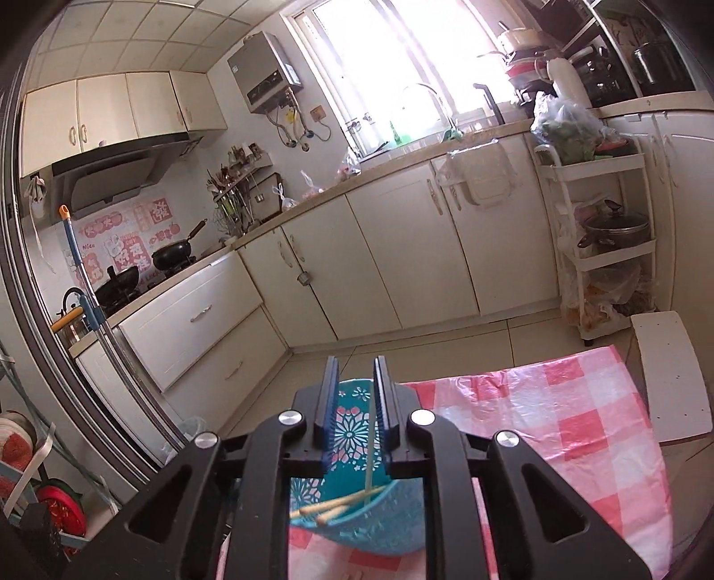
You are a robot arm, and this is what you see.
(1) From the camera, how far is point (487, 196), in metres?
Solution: Approximately 0.761 m.
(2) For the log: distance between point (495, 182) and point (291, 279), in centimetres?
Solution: Approximately 102.4 cm.
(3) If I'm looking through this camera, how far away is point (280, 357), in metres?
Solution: Approximately 1.563 m.
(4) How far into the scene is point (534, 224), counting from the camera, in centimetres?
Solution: Approximately 82.3 cm.
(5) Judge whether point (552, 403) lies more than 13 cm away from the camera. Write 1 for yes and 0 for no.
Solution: 1
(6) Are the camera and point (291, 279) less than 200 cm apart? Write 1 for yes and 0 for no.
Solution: 1
